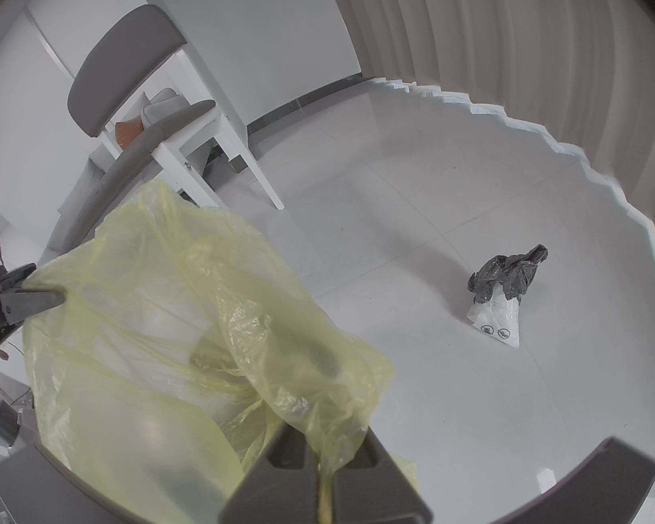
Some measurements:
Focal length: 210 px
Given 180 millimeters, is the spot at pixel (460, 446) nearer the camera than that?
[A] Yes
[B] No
B
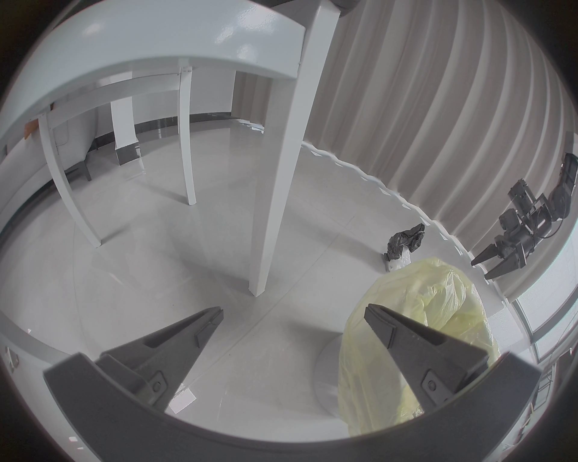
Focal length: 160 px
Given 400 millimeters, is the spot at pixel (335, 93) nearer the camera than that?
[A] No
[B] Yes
A
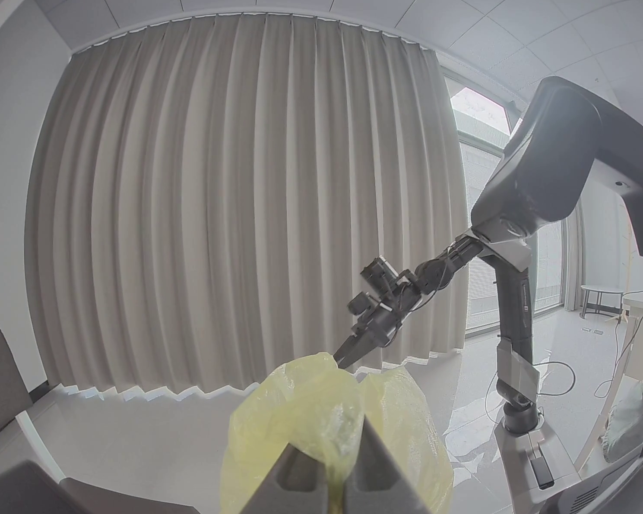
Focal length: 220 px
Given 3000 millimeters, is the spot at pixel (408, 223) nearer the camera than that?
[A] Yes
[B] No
A
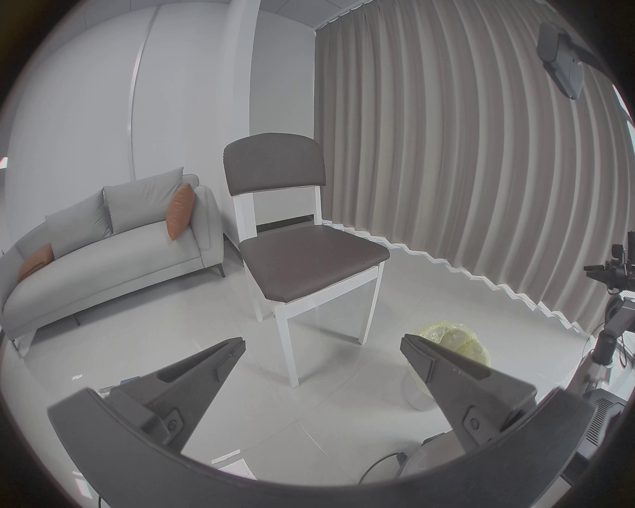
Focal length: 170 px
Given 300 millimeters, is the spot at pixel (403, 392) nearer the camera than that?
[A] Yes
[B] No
B
